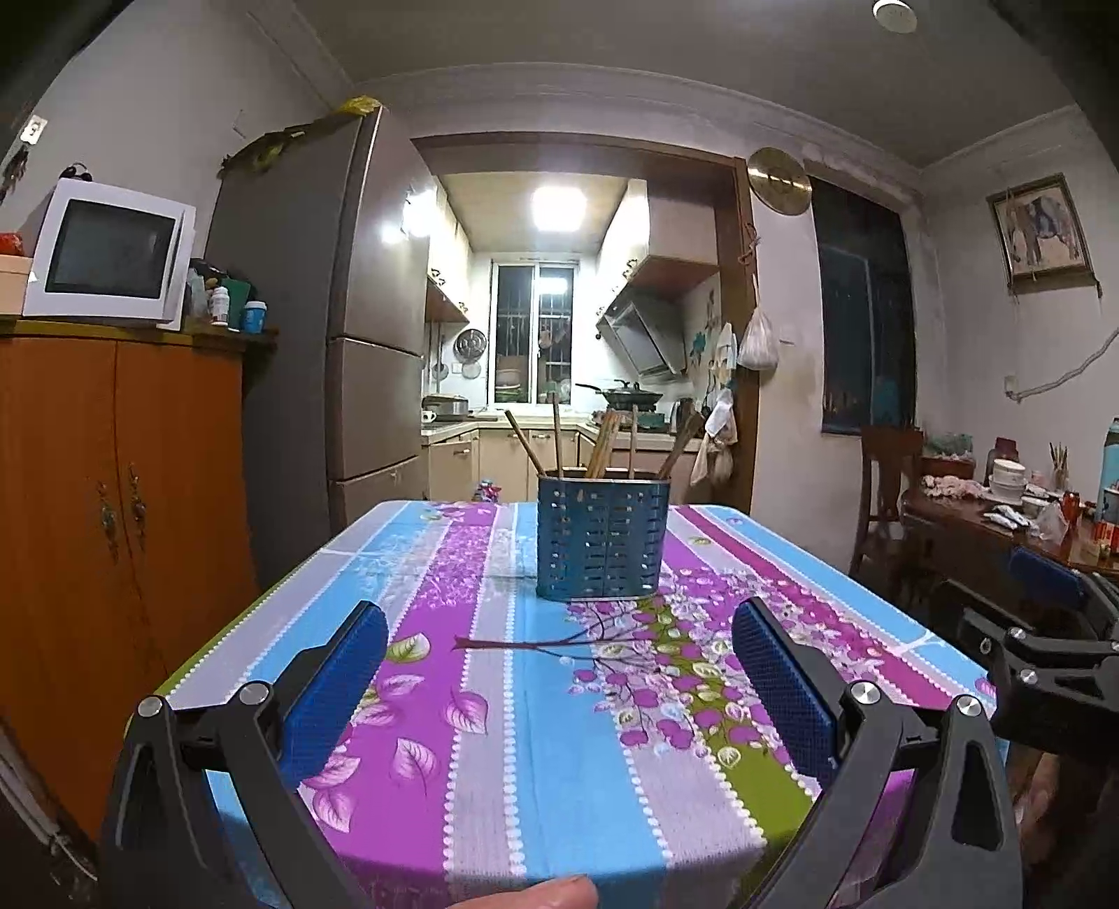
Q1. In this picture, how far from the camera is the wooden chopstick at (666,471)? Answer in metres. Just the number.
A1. 0.473

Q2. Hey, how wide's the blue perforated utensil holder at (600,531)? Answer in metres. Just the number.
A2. 0.140

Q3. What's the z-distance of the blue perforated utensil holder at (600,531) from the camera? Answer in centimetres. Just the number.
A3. 46.2

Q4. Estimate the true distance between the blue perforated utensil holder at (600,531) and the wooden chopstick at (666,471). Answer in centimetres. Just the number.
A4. 10.0

